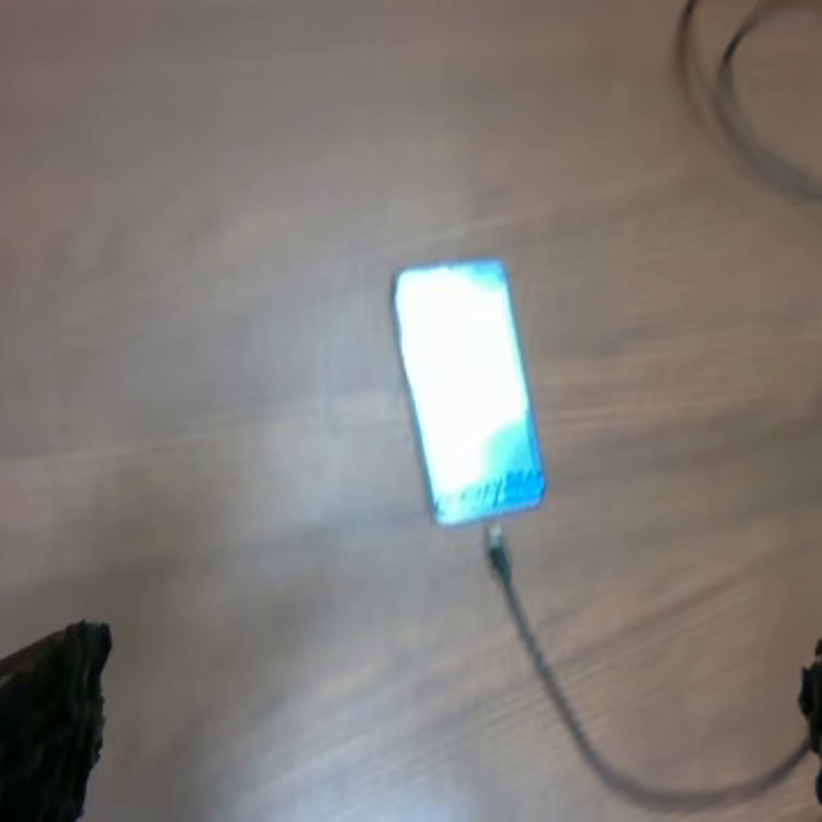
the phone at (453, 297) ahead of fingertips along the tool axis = 392 mm
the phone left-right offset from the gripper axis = 10 mm left
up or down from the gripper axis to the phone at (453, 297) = down
